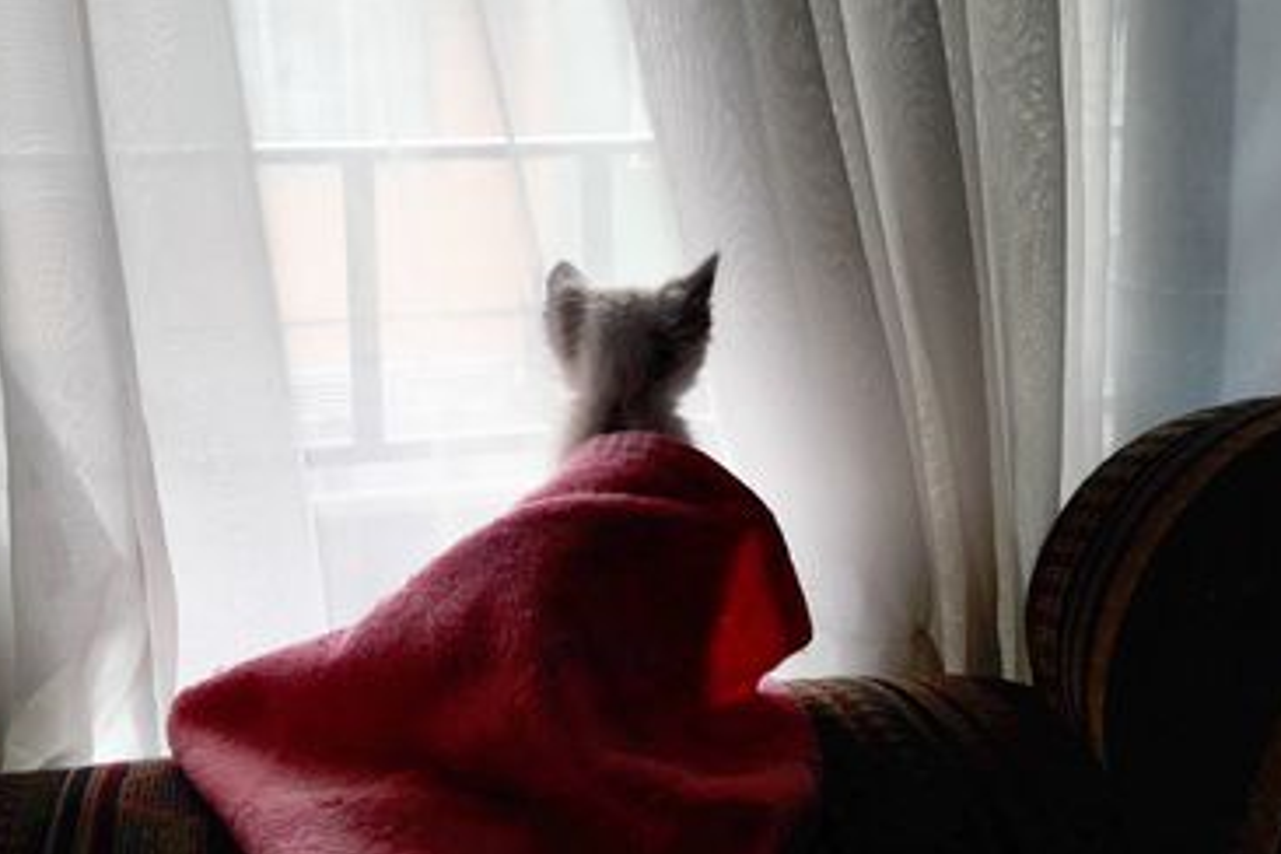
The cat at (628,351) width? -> approx. 9.0 cm
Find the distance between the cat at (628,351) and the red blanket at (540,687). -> approx. 20.8 cm
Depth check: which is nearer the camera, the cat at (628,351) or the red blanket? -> the red blanket
